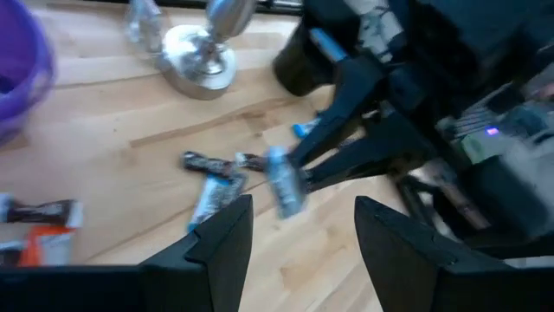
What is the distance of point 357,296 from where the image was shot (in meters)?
0.515

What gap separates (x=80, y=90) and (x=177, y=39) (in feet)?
0.529

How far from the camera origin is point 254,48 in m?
0.597

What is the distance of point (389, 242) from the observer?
0.079 metres

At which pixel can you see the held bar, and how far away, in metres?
(286, 187), 0.119 metres

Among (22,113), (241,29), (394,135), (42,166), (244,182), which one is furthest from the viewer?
(244,182)

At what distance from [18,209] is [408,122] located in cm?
35.5

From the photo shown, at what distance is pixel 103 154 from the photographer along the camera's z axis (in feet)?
1.156

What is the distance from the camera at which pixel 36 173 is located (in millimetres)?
306

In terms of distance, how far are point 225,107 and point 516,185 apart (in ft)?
1.408

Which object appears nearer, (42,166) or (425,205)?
(42,166)

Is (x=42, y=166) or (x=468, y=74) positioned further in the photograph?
(x=42, y=166)

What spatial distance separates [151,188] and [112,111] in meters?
0.118

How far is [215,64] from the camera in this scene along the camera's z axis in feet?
1.501

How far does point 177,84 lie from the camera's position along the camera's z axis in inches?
17.38

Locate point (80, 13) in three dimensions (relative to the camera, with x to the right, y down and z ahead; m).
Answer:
(-0.288, -0.209, 0.400)

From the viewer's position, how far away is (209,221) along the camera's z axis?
0.082 meters

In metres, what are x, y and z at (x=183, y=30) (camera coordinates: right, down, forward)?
(-0.156, -0.208, 0.454)
